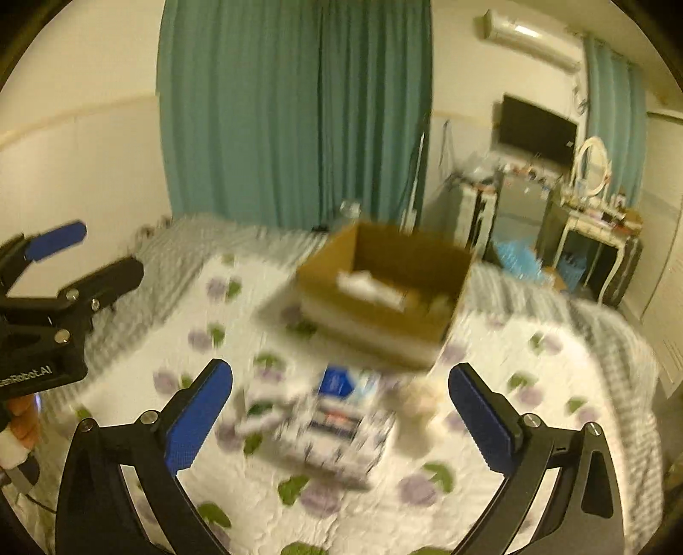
**the depth at the spot at <230, 410>, in cm?**
30.3

**What's the distance to the spot at <141, 164> from the camera position, in cm?**
58.2

**Depth to the spot at <461, 255>, please. Use cm.**
39.6

**Tell me the distance from the camera to the spot at <562, 331>. Use cm.**
35.7

**What's the depth to the spot at <113, 275>, in cm?**
9.1

